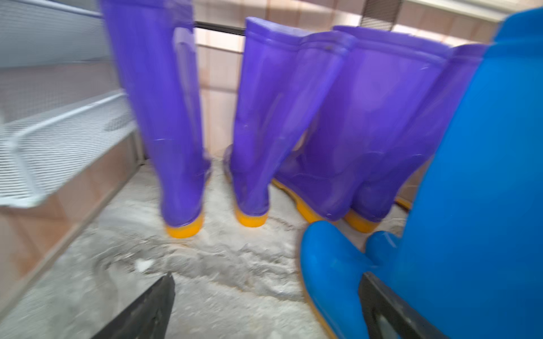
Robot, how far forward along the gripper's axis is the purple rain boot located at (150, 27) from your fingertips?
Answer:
About 108 millimetres.
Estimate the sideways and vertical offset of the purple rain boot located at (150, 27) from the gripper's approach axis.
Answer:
86 millimetres left, then 115 millimetres up.
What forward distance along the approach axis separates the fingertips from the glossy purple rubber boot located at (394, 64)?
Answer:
About 174 millimetres.
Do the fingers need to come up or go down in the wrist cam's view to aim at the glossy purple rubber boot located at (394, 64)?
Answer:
Up.
